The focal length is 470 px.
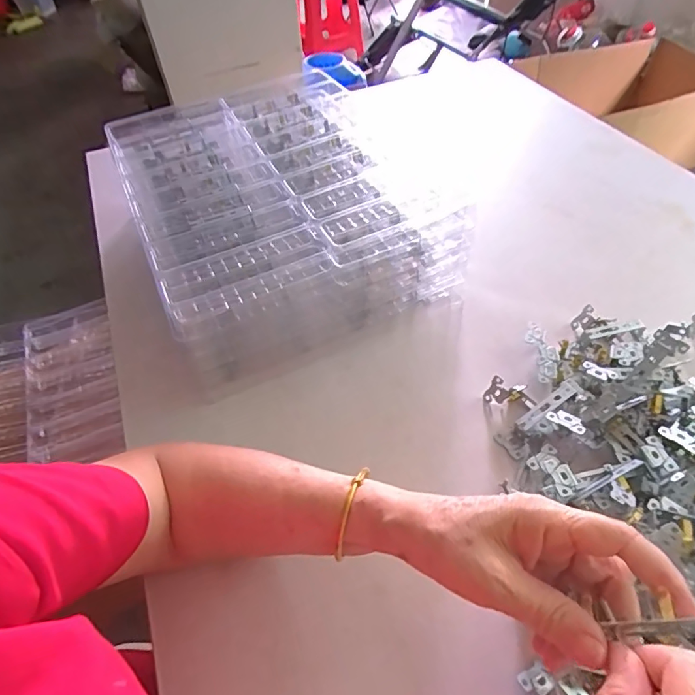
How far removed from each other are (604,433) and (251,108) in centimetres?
63.5

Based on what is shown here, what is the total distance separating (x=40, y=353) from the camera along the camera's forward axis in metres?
0.89

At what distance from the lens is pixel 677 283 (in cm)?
62.7

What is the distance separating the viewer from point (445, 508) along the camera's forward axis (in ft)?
0.97

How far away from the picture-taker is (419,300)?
0.61m

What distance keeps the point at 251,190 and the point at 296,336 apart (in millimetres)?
191

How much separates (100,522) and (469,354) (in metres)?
0.41

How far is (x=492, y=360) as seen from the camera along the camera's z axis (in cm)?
55.9

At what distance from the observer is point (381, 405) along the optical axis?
19.81 inches

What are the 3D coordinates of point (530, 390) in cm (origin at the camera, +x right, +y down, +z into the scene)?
(19.5, 4.6, 50.5)

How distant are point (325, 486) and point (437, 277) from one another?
1.063 feet

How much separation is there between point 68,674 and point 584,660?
261 mm

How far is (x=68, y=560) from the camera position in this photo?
0.918ft

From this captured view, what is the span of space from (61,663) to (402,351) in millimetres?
415

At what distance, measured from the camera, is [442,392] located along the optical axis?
0.53m

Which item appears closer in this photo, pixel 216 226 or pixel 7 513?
pixel 7 513

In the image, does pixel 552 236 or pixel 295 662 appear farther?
pixel 552 236

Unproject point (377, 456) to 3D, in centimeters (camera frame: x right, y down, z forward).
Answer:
(3.0, 11.1, 48.2)

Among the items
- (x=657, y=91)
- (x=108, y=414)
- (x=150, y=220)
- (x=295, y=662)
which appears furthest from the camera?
(x=657, y=91)

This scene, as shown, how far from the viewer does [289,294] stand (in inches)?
19.51

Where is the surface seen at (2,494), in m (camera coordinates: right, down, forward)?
(-0.189, 0.080, 0.259)

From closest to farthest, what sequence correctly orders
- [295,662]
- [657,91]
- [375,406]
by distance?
1. [295,662]
2. [375,406]
3. [657,91]
